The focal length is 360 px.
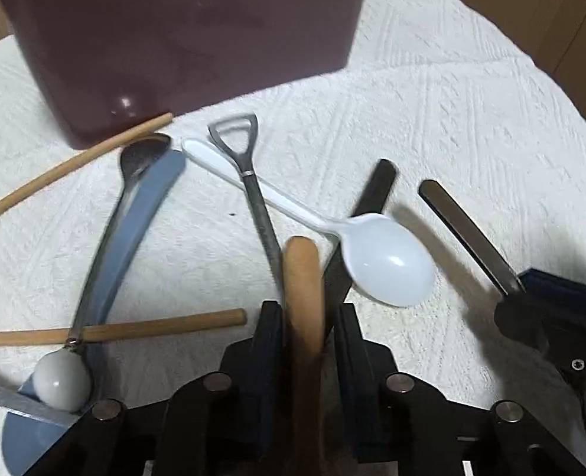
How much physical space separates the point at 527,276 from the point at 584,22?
747 mm

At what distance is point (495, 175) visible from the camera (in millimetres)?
178

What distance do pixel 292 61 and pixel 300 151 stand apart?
0.185 ft

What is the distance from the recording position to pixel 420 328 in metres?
0.136

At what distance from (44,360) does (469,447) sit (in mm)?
132

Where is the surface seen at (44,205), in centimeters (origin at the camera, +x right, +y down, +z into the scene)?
(-12.2, -1.4, 14.7)

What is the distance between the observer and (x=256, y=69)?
0.177m

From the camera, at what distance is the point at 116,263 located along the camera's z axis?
5.26 inches

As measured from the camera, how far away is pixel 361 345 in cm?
9.9

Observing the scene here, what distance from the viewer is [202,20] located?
13.7 cm

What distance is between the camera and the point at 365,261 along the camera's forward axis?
0.455ft

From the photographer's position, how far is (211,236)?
0.148 m

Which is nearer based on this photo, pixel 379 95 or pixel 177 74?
pixel 177 74

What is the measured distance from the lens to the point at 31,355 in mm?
115

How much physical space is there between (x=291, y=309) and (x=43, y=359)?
92mm

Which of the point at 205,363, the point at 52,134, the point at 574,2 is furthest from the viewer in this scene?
the point at 574,2

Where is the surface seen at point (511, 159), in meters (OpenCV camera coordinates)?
(0.130, -0.045, 0.185)

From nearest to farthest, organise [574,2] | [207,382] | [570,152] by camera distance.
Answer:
[207,382] < [570,152] < [574,2]

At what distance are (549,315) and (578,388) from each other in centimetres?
3.0

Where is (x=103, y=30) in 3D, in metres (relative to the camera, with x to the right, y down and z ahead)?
(-0.079, -0.084, 0.117)

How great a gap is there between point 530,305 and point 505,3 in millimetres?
602

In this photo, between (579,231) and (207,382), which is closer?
(207,382)

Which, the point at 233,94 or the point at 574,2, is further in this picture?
the point at 574,2
